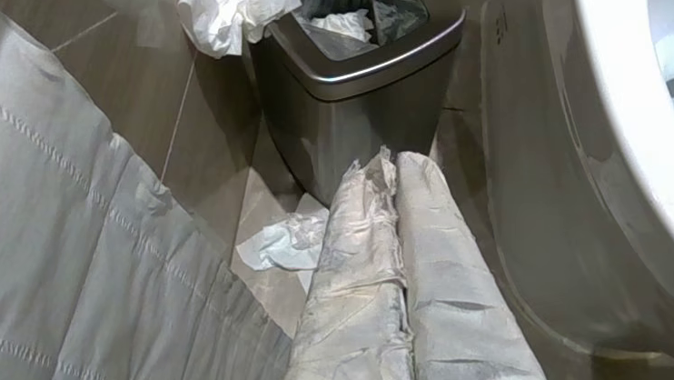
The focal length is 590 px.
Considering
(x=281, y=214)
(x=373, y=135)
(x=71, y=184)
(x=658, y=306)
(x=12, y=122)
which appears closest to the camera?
(x=12, y=122)

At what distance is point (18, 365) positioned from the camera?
15.4 centimetres

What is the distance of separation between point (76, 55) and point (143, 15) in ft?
0.331

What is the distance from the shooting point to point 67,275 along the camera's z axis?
0.174m

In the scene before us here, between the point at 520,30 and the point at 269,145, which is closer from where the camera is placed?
the point at 520,30

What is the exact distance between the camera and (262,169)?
80.7 cm

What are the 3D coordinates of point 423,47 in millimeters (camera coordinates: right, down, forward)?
(75, -124, 527)

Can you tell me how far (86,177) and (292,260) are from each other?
57.6cm

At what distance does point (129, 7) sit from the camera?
0.413 m

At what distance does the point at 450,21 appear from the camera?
0.536m

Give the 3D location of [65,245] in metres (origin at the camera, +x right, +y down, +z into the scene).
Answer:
(-0.079, 0.016, 0.171)

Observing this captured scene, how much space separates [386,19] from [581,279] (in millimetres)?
342

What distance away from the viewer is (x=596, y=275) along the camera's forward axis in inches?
23.36

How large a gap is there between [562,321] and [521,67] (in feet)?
0.984

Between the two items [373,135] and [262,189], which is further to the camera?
[262,189]

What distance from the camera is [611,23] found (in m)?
0.391

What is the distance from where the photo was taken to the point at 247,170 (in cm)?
79.4

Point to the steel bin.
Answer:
[351,47]
